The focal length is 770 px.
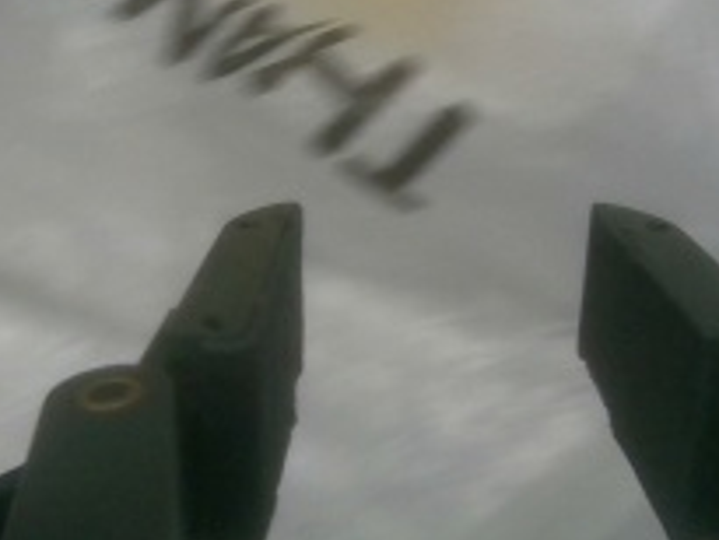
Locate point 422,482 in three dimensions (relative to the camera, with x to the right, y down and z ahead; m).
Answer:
(0.014, 0.046, 0.170)

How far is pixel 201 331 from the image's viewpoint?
0.245 feet

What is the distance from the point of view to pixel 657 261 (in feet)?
0.280

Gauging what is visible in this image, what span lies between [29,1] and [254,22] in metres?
0.066

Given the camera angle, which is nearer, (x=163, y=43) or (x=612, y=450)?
(x=612, y=450)

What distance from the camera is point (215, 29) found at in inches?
8.26

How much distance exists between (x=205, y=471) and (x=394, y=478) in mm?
101

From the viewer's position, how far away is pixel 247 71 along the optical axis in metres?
0.205

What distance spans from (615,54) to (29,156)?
6.28 inches

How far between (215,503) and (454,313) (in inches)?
4.38

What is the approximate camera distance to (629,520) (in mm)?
166

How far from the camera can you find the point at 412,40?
0.208 metres

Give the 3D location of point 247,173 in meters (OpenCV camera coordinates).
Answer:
(-0.028, -0.025, 0.194)

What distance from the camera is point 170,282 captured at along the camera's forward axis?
0.610 ft

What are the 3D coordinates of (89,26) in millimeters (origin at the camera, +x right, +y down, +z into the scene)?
(-76, -69, 212)

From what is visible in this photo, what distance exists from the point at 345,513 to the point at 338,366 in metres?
0.032

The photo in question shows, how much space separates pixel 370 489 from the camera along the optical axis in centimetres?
17.0

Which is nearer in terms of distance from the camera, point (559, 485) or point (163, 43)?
point (559, 485)

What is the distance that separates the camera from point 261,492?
0.254 ft

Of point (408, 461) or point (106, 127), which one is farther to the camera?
point (106, 127)

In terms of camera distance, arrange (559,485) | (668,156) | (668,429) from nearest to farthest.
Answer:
(668,429) → (559,485) → (668,156)

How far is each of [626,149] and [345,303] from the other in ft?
0.273

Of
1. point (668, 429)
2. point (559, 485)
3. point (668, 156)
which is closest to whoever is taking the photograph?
point (668, 429)
